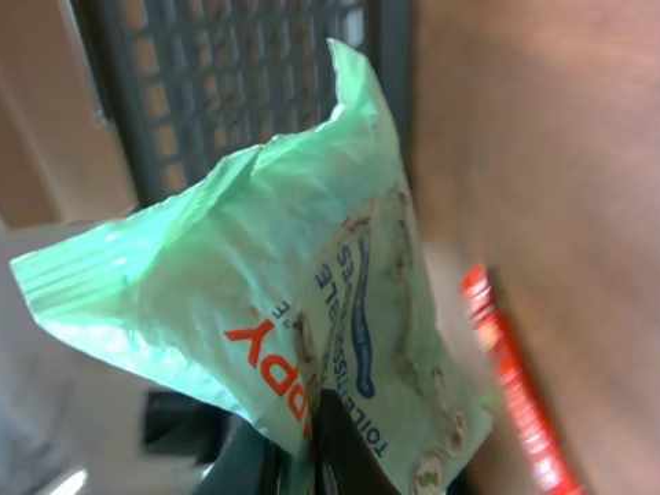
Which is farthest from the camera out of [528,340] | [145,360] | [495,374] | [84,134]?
[84,134]

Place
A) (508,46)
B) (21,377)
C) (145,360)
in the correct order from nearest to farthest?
(145,360)
(508,46)
(21,377)

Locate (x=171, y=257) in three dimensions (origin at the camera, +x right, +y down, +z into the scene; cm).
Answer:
(-2.6, 0.2, 7.0)

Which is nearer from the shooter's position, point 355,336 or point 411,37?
point 355,336

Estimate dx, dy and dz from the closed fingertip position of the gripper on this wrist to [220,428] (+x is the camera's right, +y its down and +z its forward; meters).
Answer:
(-0.092, 0.129, 0.302)

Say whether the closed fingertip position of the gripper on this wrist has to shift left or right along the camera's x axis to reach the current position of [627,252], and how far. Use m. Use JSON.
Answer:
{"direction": "right", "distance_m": 0.130}

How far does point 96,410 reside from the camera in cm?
256.6

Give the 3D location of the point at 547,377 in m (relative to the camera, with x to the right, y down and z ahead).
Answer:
(0.126, 0.075, 0.266)

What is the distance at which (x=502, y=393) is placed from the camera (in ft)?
1.080

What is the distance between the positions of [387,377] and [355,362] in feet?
0.044

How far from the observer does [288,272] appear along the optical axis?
7.8 centimetres

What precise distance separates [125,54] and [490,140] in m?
0.293

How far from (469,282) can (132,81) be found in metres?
0.317

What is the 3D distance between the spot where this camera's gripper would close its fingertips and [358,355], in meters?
0.019

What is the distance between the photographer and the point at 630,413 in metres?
0.204

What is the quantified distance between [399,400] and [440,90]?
0.990 feet

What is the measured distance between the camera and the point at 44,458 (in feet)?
8.259

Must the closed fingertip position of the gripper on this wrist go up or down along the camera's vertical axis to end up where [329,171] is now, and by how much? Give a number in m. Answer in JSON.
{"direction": "up", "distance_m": 0.050}

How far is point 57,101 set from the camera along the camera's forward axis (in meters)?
0.768

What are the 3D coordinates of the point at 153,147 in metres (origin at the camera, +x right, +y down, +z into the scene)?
(-0.160, -0.090, 0.392)

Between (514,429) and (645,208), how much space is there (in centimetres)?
19.7

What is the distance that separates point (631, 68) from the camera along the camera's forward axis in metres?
0.177

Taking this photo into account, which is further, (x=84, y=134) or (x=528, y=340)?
(x=84, y=134)

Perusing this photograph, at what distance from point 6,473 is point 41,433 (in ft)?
1.180

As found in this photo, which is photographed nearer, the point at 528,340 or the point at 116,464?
the point at 528,340

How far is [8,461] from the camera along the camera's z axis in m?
2.230

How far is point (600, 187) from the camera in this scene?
203mm
